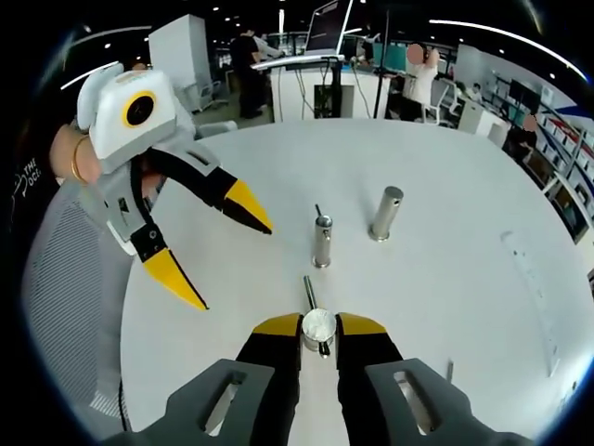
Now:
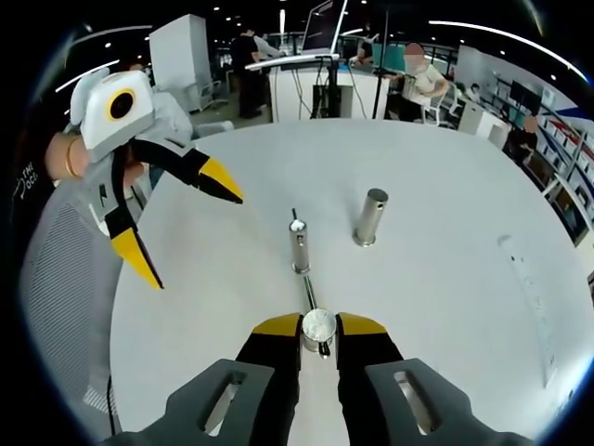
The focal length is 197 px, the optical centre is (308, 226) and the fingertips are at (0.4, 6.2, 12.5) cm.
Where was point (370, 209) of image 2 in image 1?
[386, 206]
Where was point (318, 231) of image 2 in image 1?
[335, 227]
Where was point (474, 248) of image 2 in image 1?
[477, 243]
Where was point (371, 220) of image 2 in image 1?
[387, 216]
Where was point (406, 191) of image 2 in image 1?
[415, 190]
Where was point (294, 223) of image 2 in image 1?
[321, 218]
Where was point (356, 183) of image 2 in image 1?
[367, 182]
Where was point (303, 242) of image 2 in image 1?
[329, 237]
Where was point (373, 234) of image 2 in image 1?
[387, 230]
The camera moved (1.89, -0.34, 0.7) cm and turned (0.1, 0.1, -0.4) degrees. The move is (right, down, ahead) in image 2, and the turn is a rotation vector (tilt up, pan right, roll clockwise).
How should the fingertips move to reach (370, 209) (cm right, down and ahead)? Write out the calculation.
In image 1: (386, 206)
Lens distortion: too large to triangulate
Estimated depth ≈ 17.2 cm
Right of the camera ≈ 5.6 cm
Down from the camera ≈ -1.5 cm
Offset = (right, down, depth) − fingertips = (5.6, -1.5, 17.2) − (0.4, 6.2, 12.5) = (5.2, -7.7, 4.7) cm
Would the fingertips close on that exact spot? no
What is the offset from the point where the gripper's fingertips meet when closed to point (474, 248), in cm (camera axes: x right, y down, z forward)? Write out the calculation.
In image 1: (477, 243)
Lens distortion: too large to triangulate
Estimated depth ≈ 19.7 cm
Right of the camera ≈ 22.7 cm
Down from the camera ≈ 3.0 cm
Offset = (right, down, depth) − fingertips = (22.7, 3.0, 19.7) − (0.4, 6.2, 12.5) = (22.3, -3.2, 7.2) cm
Would the fingertips close on that exact spot? no
